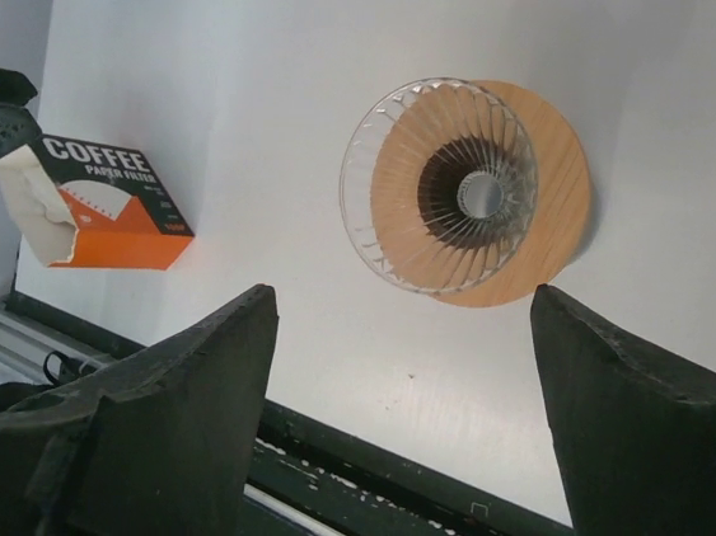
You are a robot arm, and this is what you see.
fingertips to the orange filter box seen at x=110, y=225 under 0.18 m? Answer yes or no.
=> no
